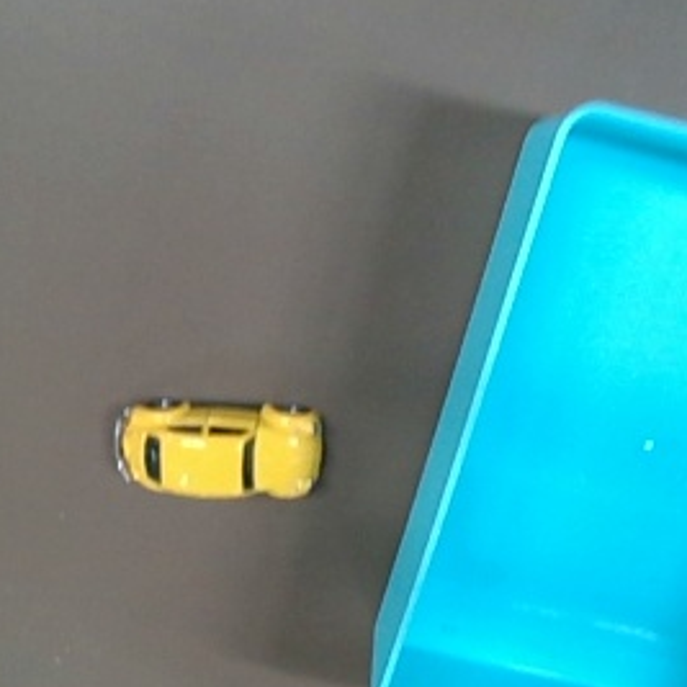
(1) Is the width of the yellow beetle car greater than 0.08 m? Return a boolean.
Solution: false
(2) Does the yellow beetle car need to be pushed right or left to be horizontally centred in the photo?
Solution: right
